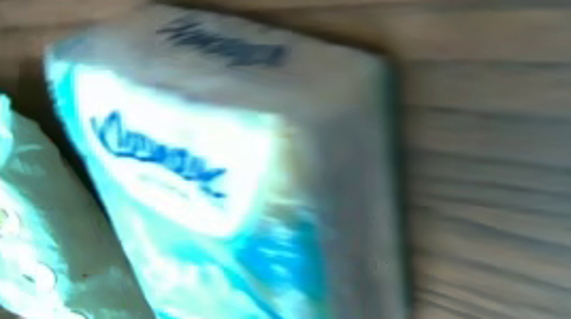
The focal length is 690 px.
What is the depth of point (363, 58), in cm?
10.5
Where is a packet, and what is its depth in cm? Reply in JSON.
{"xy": [224, 113], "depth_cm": 9.5}
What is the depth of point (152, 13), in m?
0.12
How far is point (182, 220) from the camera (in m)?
0.11
